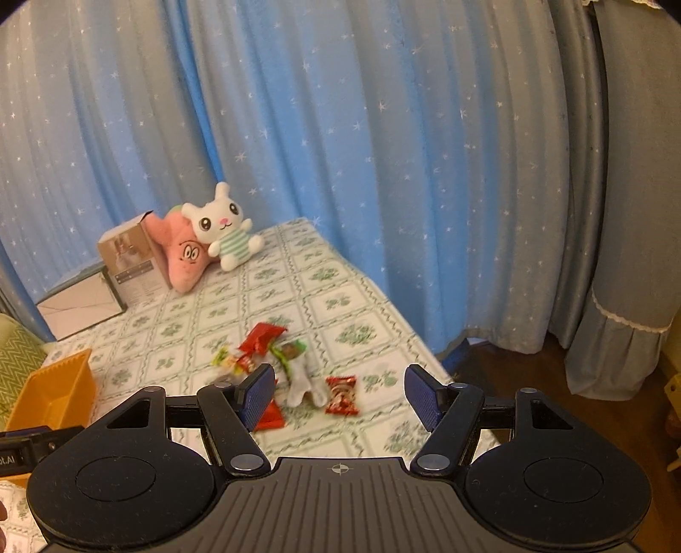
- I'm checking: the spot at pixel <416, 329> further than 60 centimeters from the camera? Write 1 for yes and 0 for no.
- 1
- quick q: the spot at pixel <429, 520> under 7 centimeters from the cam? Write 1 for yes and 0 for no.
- 1
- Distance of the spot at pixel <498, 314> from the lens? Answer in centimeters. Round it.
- Around 117 centimeters.
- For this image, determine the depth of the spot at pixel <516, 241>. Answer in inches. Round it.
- Around 38 inches.
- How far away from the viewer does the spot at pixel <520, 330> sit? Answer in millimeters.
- Around 1138 millimeters.
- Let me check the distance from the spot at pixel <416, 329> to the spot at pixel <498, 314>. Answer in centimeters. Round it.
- Around 36 centimeters.
